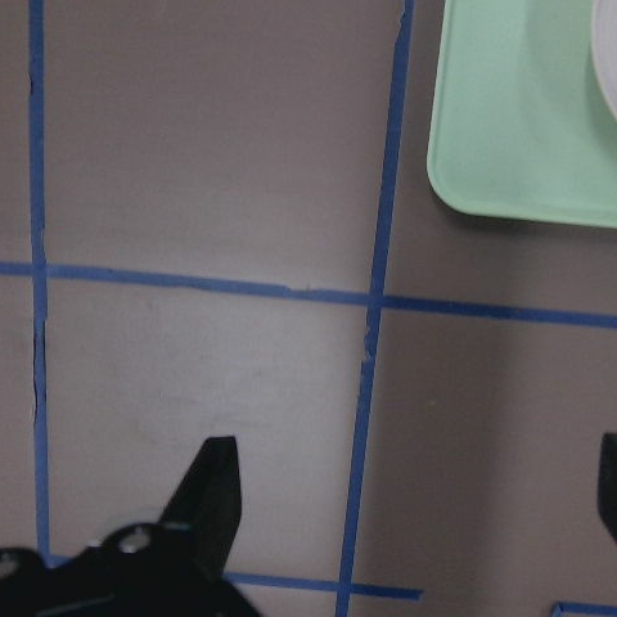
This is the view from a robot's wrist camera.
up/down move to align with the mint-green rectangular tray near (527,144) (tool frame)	up by 94 millimeters
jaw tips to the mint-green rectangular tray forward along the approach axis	263 millimeters
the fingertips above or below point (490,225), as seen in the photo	below
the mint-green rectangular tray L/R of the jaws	right
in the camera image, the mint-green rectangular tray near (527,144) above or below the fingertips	above
